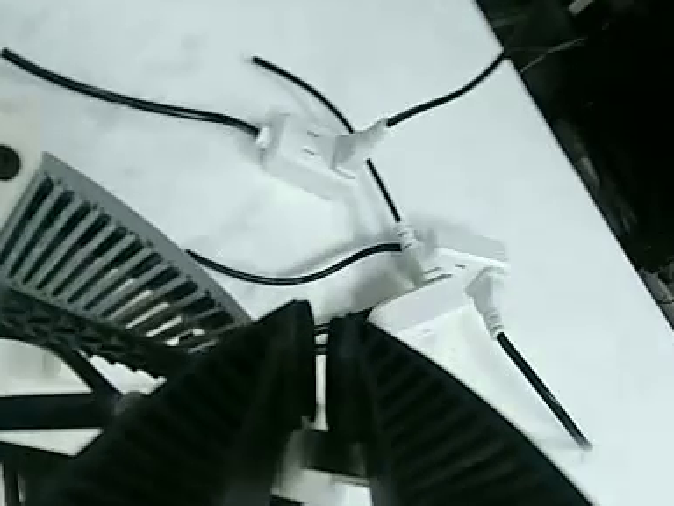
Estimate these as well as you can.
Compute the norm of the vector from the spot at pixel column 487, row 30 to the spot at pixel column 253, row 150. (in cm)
My estimate is 21.7 centimeters.
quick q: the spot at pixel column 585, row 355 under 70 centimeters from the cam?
yep
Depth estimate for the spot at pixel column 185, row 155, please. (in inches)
Somewhere near 15.0 inches.
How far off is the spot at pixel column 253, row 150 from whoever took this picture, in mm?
Depth: 401 millimeters.
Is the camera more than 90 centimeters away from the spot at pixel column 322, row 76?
nope
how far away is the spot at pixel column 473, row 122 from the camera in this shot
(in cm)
Maybe 48.8 centimeters.
